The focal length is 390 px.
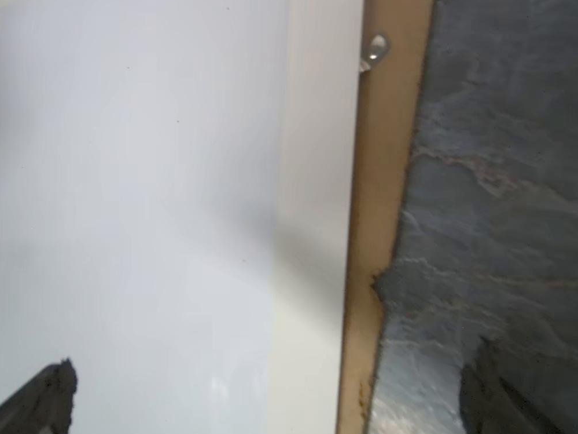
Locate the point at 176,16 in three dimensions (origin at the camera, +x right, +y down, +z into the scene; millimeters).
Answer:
(-45, -75, 146)

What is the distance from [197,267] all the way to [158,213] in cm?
2.9

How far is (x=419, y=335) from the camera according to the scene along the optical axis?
0.112 meters

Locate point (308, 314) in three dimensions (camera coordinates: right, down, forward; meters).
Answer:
(0.006, 0.028, 0.127)

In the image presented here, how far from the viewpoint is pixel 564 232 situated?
0.093 m

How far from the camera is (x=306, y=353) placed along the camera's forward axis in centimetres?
12.8

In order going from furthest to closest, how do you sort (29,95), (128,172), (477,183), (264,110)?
1. (29,95)
2. (128,172)
3. (264,110)
4. (477,183)

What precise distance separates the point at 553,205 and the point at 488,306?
0.027 m

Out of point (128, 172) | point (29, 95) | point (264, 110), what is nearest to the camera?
point (264, 110)

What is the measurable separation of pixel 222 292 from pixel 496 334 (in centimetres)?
8.4

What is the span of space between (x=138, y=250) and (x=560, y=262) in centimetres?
14.5

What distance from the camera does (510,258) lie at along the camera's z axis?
0.099m

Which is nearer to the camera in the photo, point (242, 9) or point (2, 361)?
point (242, 9)

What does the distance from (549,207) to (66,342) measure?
0.219 metres

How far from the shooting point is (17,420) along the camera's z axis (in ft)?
0.250

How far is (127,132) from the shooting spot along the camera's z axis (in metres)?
0.168

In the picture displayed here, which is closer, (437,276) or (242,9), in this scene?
(437,276)

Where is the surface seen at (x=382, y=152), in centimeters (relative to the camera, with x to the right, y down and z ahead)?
(2.6, -1.7, 11.2)

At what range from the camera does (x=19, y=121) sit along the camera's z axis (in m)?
0.232

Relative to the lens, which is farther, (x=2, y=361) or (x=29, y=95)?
(x=2, y=361)

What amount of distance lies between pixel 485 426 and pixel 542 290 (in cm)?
3.1

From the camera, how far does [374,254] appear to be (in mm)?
115

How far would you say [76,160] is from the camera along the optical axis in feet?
0.634
